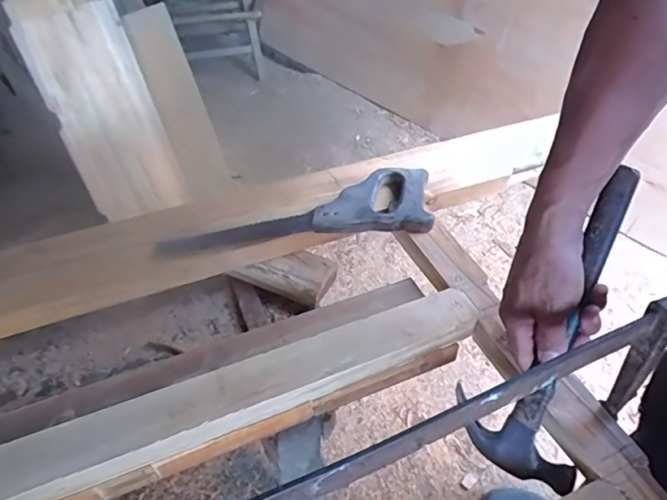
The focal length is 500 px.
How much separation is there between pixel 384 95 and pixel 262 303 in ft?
4.62

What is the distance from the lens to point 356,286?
1278 mm

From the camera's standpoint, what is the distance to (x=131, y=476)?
0.45 metres

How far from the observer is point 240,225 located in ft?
2.07

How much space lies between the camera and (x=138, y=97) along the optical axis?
1098 mm

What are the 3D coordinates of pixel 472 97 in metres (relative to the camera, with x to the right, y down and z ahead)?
(0.405, -0.444, 1.445)

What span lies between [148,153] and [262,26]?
41.78 inches

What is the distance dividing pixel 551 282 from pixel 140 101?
0.99 metres

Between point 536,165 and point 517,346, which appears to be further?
point 536,165

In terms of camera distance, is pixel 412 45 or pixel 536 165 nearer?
pixel 536 165

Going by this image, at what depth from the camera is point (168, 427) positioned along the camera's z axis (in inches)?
17.56

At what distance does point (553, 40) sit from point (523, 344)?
1.12 metres

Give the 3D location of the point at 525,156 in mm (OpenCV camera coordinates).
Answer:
(291, -142, 749)

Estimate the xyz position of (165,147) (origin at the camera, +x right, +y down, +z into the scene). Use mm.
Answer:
(-425, -260, 1285)

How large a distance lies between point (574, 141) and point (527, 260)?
0.10 metres

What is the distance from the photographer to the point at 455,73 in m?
1.56

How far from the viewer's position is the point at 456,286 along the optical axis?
1.824 feet

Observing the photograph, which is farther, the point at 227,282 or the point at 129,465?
the point at 227,282

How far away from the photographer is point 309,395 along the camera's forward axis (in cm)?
48.8

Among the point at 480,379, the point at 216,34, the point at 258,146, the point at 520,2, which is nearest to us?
the point at 480,379

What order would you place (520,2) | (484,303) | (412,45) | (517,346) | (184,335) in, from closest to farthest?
(517,346) < (484,303) < (184,335) < (520,2) < (412,45)

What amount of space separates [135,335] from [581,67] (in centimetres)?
54.8

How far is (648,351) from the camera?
38.5 cm
